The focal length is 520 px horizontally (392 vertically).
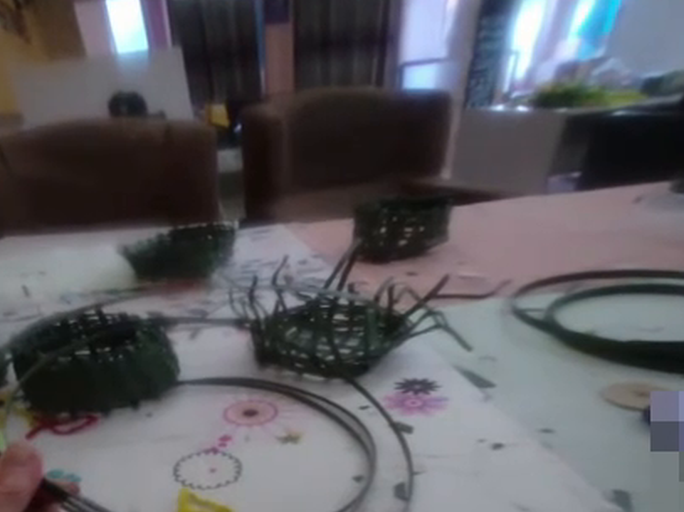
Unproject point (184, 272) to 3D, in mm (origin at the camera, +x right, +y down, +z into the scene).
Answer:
(-257, 25, 883)

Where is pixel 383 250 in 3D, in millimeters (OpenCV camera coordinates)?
(63, -7, 962)

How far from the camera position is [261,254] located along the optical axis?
1023mm

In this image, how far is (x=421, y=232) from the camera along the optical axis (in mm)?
964

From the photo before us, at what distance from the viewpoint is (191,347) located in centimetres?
61.2

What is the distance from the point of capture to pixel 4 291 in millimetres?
844

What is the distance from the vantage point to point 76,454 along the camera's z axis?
38.4 centimetres

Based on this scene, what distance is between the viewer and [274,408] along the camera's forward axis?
0.467 metres

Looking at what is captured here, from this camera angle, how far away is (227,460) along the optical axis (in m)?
0.381

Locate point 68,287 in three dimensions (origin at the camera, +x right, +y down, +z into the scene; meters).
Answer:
(-0.455, 0.049, 0.850)

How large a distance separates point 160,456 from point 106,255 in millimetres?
738

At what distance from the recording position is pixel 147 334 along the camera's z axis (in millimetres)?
488

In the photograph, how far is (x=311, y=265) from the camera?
940mm
